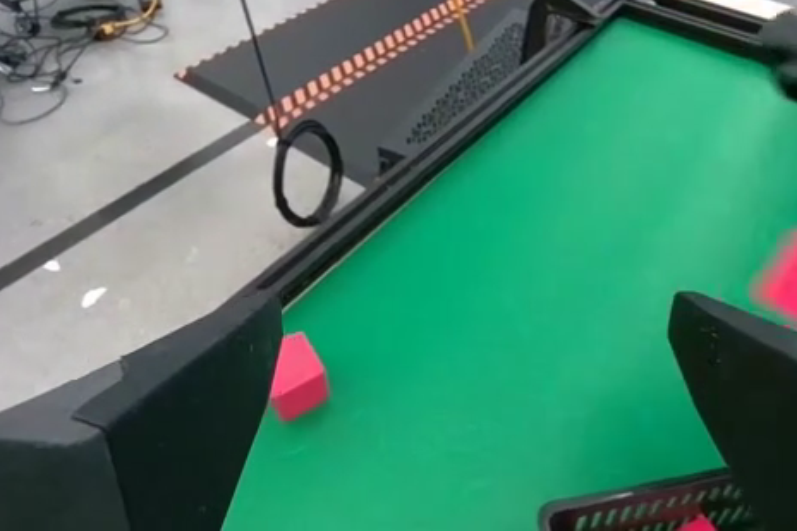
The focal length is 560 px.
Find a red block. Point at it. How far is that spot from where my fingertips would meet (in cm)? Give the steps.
Where the fingertips would meet: pixel (475, 324), depth ≈ 11.0 cm
Red block: pixel (299, 387), depth ≈ 29.5 cm
Ahead = object depth − fingertip depth = 29.5 − 11.0 = 18.5 cm
Right of the fingertips ≈ -7.6 cm
Down from the fingertips ≈ 6.6 cm
Total distance = √(ahead² + right² + down²) = √(18.5² + (-7.6)² + 6.6²) = 21.1 cm
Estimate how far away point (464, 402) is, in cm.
31.7
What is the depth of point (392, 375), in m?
0.328
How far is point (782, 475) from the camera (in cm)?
7.8
